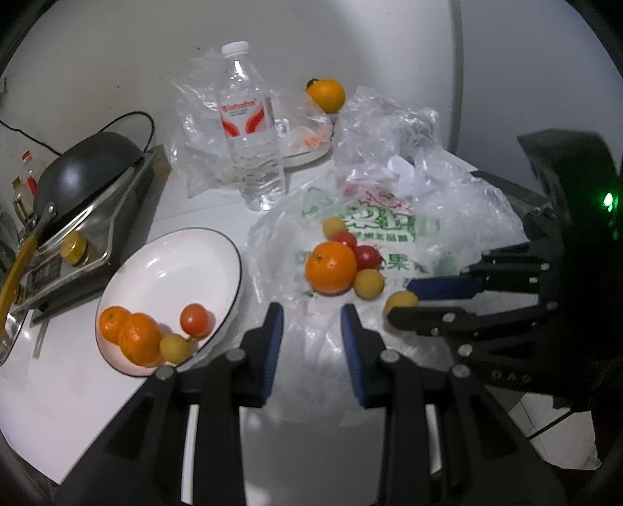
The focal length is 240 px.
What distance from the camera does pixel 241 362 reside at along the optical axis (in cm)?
7.3

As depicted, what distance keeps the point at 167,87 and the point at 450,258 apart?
66.9cm

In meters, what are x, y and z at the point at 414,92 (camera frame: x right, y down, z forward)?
(0.348, -0.528, 0.603)

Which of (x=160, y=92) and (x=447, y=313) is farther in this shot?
(x=160, y=92)

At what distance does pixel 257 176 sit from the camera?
0.285 meters

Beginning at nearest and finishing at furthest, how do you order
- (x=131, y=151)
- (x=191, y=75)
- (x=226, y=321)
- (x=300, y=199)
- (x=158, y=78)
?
(x=226, y=321) < (x=300, y=199) < (x=191, y=75) < (x=131, y=151) < (x=158, y=78)

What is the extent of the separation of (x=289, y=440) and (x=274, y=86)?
456 millimetres

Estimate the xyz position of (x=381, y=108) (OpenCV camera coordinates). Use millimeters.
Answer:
(92, -184, 256)

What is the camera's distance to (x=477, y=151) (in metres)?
0.483

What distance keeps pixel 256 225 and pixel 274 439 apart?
168 millimetres

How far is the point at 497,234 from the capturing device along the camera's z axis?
20.7 centimetres

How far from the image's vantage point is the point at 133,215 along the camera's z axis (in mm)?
339

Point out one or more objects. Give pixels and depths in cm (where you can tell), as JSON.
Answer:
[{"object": "white plate", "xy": [156, 261], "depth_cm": 24.2}, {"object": "black wok", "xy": [82, 171]}, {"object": "water bottle", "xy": [251, 129]}, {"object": "tomato", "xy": [197, 320], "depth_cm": 16.7}, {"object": "yellow fruit", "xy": [175, 347], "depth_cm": 14.5}]

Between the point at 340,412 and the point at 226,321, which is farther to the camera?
the point at 226,321

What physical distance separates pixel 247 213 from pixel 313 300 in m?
0.175

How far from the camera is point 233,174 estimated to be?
384 millimetres

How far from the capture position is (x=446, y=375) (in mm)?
69

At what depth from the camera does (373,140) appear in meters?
0.272
